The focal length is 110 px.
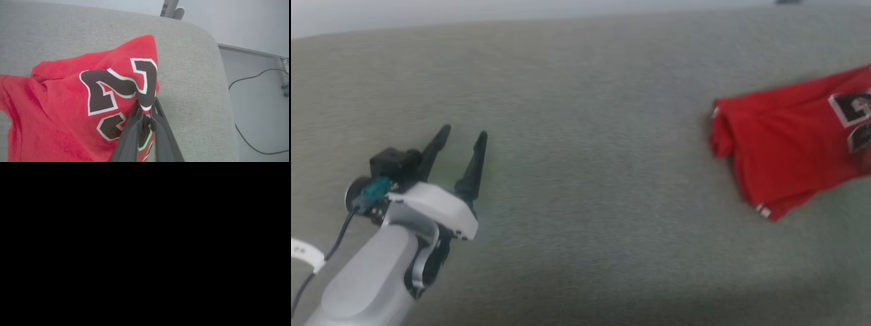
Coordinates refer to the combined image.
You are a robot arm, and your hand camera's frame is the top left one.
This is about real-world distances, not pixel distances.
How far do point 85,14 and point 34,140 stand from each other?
26.3 centimetres

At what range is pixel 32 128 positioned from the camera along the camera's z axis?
0.453ft

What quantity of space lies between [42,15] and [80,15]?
0.091 meters

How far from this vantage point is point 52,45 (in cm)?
22.0

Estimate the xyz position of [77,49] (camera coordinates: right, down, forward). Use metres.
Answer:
(-0.138, -0.064, 0.225)

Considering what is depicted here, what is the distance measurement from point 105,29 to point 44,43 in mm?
128

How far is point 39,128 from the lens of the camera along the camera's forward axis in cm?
13.8

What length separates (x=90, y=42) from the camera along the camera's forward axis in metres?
0.235

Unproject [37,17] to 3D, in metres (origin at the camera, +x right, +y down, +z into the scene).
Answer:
(-0.252, -0.150, 0.246)

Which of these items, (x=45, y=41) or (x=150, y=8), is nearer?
(x=45, y=41)

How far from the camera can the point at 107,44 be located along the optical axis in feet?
0.771

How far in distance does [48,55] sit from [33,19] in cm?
12.1

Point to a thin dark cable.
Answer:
[248,77]

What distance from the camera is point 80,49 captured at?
0.227 meters

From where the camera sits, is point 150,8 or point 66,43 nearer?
point 66,43

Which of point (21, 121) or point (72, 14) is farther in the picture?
point (72, 14)

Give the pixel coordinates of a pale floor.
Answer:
(255,108)

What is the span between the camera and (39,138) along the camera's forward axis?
0.452 ft

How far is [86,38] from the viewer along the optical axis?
0.237 meters
